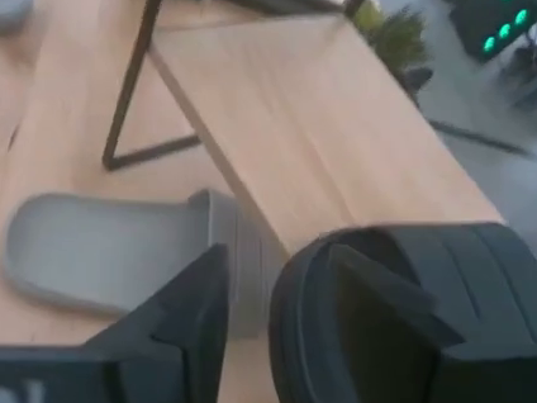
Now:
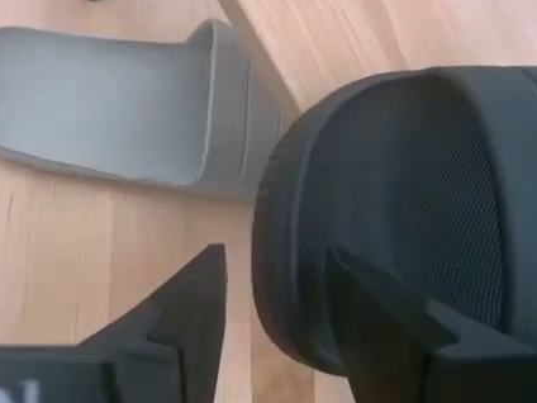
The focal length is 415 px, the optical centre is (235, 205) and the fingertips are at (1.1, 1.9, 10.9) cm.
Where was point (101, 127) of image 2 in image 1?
[117, 270]
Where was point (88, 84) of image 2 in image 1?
[108, 236]
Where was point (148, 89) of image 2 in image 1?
[156, 240]
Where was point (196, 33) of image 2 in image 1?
[194, 197]
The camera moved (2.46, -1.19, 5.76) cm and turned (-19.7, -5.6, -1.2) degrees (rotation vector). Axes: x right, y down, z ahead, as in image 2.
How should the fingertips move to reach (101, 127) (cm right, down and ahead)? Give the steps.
Match in image 1: (117, 270)
Lens distortion: small
Without the rotation = (117, 270) rotated by (19.7, 5.6, 1.2) degrees = (160, 124)
Parallax in x = 160 − 101 = 59 px
Pixels from centre = 160 − 235 = -75 px
Depth = (focal length × move right − pixels from centre × move ahead) / parallax = (415 × 2.46 − (-75) × 5.76) / 59 = (1020.9 − (-432)) / 59 = 1452.9 / 59 = 24.6 cm
Right of the camera = (x − centre x) × depth / focal length = (101 − 235) × 24.6 / 415 = -7.9 cm
Down from the camera = (y − centre y) × depth / focal length = (127 − 205) × 24.6 / 415 = -4.6 cm
Offset = (right, down, depth) − fingertips = (-7.9, -4.6, 24.6) − (1.1, 1.9, 10.9) = (-9.0, -6.5, 13.7) cm
Between the fingers? no
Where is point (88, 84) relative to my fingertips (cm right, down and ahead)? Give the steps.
Match in image 1: (108, 236)
Lens distortion: small
Without the rotation = (108, 236) rotated by (19.7, 5.6, 1.2) degrees = (149, 89)
Parallax in x = 149 − 88 = 61 px
Pixels from centre = 149 − 235 = -86 px
Depth = (focal length × move right − pixels from centre × move ahead) / parallax = (415 × 2.46 − (-86) × 5.76) / 61 = (1020.9 − (-495.36)) / 61 = 1516.26 / 61 = 24.9 cm
Right of the camera ≈ -8.9 cm
Down from the camera ≈ -7.4 cm
Offset = (right, down, depth) − fingertips = (-8.9, -7.4, 24.9) − (1.1, 1.9, 10.9) = (-10.0, -9.3, 14.0) cm
Between the fingers? no
